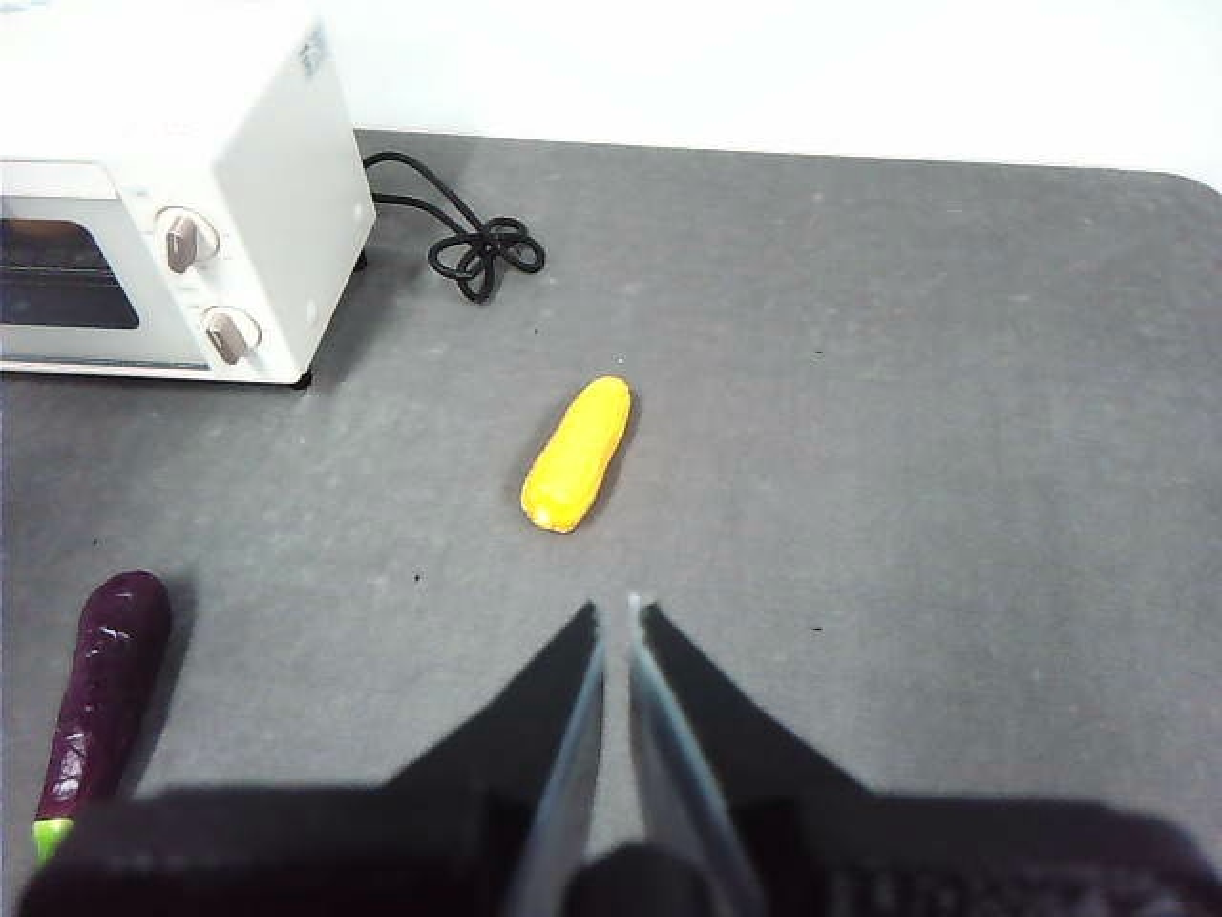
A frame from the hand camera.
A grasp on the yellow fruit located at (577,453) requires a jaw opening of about 4.5 cm.
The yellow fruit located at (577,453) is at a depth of 55.2 cm.
